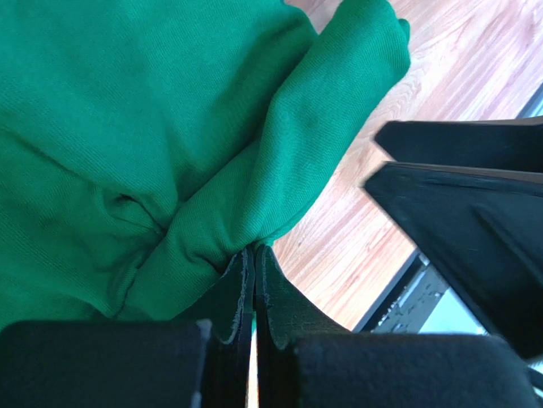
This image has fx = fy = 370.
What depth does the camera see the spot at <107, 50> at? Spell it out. four inches
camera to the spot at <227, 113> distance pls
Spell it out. six inches
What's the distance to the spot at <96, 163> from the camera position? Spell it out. five inches
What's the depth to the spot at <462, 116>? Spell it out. fourteen inches
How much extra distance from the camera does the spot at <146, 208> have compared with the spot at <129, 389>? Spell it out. four inches
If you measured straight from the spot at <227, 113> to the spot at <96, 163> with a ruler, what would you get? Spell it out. two inches
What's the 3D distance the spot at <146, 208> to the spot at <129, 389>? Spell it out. four inches
